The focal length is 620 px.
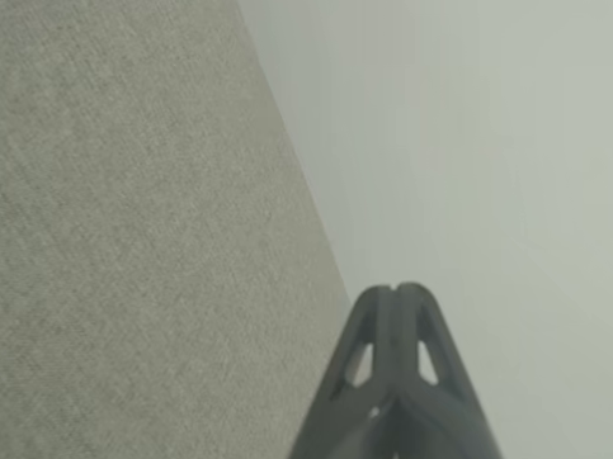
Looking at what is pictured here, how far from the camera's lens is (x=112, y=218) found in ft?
0.764

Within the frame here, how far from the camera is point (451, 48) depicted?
0.566 metres

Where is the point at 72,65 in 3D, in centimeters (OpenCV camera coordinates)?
(-7.8, -5.6, 22.9)

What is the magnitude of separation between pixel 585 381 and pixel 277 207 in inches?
22.61

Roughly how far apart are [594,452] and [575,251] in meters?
0.349

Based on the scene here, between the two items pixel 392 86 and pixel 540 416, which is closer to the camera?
pixel 392 86

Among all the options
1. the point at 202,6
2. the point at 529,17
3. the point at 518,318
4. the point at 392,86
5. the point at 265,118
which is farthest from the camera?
the point at 518,318

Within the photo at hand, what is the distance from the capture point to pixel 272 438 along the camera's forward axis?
306mm

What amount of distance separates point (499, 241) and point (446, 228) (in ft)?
0.202

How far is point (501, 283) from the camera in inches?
27.32

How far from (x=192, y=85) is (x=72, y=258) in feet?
0.387

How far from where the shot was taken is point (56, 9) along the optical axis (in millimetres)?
226

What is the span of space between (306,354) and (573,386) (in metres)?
0.541

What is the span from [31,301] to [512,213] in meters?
0.539

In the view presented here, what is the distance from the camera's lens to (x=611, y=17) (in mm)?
518

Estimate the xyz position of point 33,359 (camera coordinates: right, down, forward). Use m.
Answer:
(-0.078, 0.038, 0.193)

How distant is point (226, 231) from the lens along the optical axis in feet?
0.996

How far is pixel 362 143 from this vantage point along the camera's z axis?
2.097ft

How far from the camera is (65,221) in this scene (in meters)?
0.213

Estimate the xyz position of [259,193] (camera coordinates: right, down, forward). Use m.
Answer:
(-0.024, -0.020, 0.342)

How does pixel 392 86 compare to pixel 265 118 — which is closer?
pixel 265 118

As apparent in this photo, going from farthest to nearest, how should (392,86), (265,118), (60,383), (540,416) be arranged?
(540,416), (392,86), (265,118), (60,383)

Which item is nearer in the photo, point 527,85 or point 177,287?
point 177,287
